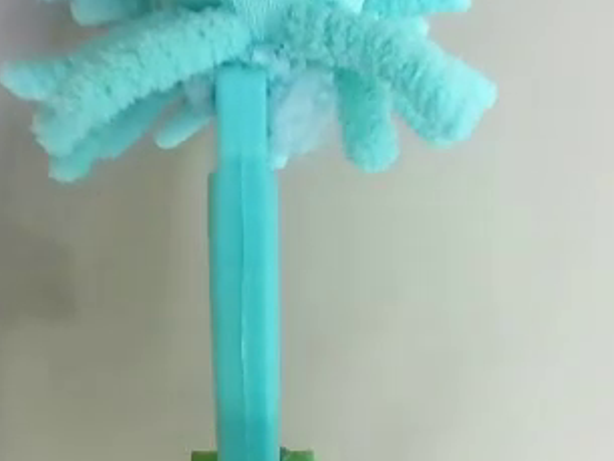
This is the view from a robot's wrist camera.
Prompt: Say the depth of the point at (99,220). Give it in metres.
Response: 0.18 m

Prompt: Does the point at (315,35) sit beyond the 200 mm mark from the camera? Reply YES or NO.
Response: NO

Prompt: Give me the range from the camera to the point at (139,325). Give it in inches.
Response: 8 in

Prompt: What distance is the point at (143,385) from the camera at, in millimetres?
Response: 197 mm

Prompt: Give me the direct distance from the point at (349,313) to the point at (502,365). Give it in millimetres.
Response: 70 mm

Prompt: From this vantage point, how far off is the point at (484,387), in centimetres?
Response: 25 cm

